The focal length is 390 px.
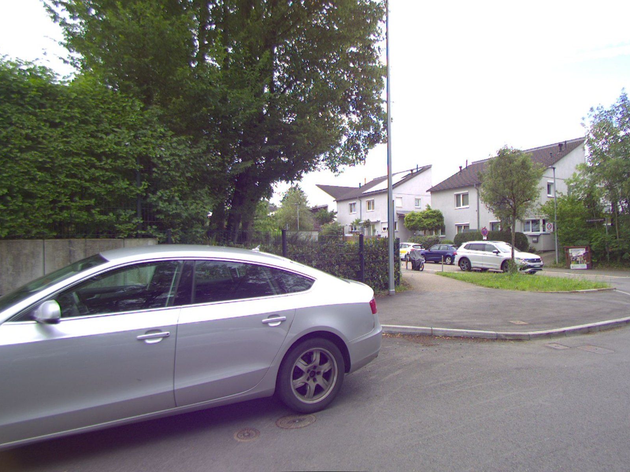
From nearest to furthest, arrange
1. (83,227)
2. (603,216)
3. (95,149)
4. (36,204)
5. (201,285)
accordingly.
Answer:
(201,285), (36,204), (95,149), (83,227), (603,216)

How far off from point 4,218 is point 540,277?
13903 millimetres

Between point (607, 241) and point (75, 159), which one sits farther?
point (607, 241)

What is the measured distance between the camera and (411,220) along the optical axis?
34893 mm

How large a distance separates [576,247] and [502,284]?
14556 mm

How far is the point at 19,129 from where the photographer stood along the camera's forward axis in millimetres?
5518

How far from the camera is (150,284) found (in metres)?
4.16

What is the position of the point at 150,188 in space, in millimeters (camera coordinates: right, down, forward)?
(-3246, -911, 7783)

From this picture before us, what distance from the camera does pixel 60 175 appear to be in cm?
570

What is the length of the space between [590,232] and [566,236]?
1.53 m

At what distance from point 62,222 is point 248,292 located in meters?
3.93

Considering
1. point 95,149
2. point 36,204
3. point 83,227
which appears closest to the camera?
point 36,204

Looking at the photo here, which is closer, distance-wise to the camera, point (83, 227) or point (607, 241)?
point (83, 227)

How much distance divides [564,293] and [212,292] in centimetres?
965

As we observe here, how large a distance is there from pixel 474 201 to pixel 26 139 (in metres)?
33.5

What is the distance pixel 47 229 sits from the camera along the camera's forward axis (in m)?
6.54

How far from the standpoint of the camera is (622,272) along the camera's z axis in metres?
19.4

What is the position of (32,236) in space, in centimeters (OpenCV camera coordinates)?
(-452, 1, 636)

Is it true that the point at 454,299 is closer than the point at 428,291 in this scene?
Yes

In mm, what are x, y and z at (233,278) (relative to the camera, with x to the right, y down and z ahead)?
(-963, 490, 4644)

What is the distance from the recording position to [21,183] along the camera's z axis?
5424mm

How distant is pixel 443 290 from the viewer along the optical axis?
34.7ft

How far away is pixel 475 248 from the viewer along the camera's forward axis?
20.7 meters
